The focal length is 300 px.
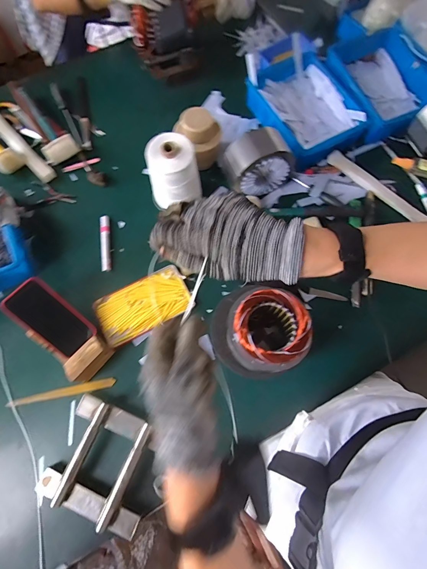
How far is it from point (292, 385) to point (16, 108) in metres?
1.037

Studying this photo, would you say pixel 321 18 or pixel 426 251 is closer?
pixel 426 251

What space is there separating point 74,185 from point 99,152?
114 millimetres

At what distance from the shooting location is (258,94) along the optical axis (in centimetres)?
75.0

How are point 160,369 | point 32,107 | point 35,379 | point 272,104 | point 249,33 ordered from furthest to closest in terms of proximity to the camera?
1. point 249,33
2. point 32,107
3. point 272,104
4. point 35,379
5. point 160,369

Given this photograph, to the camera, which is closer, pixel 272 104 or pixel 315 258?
pixel 315 258

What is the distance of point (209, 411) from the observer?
0.257m

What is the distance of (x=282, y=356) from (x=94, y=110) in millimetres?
875

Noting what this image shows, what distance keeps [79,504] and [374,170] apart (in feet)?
3.149

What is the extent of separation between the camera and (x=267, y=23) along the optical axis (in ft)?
3.040

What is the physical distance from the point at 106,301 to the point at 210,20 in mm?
806

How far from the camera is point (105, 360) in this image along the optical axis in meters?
0.626

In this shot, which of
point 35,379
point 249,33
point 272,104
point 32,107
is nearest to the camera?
point 35,379

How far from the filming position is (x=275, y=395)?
2.418ft

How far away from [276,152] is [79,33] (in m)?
1.036

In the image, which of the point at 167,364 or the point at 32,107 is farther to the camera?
the point at 32,107

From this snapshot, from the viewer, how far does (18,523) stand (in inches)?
20.96

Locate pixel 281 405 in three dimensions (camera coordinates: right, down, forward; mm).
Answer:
(165, 293, 735)

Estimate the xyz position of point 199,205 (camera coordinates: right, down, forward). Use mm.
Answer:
(-13, -74, 284)

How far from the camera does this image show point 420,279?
0.982 ft

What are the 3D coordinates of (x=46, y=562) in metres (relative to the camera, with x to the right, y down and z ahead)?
(-0.285, 0.476, 0.518)

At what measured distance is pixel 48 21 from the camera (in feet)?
3.616

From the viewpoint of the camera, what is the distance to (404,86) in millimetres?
808
